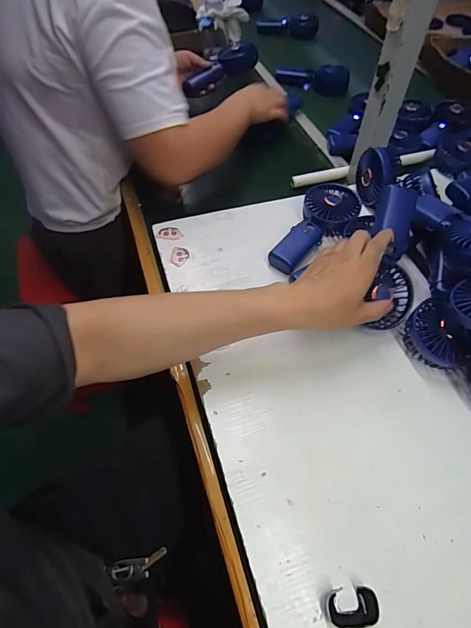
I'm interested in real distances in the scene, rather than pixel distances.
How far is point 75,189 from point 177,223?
0.235 metres

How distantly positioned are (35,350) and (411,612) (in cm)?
39.6

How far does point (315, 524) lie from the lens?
14.84 inches

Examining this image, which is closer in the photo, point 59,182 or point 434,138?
point 59,182

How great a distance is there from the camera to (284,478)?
15.79 inches

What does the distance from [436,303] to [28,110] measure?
678 millimetres

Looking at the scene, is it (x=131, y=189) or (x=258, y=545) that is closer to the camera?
(x=258, y=545)

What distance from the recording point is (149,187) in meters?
0.711

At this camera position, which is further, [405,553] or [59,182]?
[59,182]

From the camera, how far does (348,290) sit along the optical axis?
1.359ft

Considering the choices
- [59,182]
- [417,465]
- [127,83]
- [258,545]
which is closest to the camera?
[258,545]

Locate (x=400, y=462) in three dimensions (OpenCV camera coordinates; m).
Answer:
(0.177, 0.159, 0.414)

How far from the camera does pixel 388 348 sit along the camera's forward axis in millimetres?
495

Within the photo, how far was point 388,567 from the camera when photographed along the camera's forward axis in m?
0.358

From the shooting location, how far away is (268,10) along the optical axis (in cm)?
147.7

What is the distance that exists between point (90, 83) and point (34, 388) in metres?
0.487

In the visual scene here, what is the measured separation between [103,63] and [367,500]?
2.111 feet

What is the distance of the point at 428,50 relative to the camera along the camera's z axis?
3.764 ft

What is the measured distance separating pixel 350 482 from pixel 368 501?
0.077ft

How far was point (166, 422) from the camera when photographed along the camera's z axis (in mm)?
641

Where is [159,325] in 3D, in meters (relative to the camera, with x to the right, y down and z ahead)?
(-0.076, 0.012, 0.387)

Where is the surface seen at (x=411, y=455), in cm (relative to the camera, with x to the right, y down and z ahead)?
(19.1, 15.3, 41.9)

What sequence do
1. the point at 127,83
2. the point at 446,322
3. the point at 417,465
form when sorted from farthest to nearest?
the point at 127,83 → the point at 446,322 → the point at 417,465
